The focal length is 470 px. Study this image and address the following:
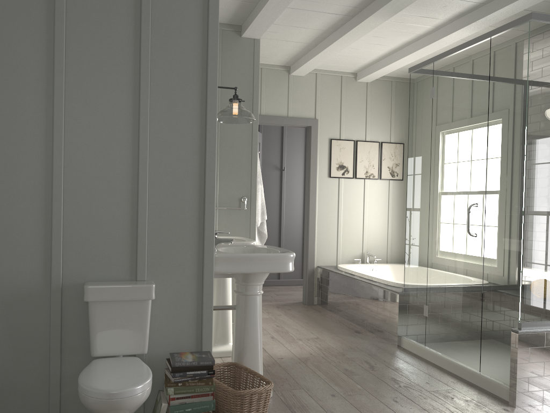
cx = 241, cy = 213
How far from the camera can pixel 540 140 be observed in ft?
9.47

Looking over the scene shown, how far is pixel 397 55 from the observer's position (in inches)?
192

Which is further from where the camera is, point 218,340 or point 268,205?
point 268,205

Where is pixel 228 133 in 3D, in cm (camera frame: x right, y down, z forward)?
(-12, -73, 429)

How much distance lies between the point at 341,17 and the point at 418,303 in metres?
2.47

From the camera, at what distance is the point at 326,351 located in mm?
3838

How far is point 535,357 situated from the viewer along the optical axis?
286cm

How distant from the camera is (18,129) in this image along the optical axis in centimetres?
223

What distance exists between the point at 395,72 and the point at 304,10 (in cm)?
218

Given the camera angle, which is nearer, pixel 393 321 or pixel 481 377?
pixel 481 377

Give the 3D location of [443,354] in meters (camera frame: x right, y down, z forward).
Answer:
(1.51, 1.05, 3.55)

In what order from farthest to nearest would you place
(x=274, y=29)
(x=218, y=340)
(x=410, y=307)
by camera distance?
1. (x=274, y=29)
2. (x=410, y=307)
3. (x=218, y=340)

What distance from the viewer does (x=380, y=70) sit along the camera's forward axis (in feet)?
17.2

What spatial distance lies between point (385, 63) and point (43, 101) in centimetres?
393

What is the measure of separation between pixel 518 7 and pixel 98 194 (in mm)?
3332

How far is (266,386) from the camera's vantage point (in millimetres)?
2522

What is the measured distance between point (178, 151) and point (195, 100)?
11.0 inches

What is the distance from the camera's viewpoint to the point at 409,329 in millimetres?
3964

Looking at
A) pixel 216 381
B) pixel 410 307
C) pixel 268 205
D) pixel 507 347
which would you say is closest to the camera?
pixel 216 381

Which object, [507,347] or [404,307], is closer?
[507,347]

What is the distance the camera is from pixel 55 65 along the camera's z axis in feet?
7.39

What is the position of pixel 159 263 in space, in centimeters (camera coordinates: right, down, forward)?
(-42, 25, 241)

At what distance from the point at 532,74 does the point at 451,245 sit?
126 centimetres
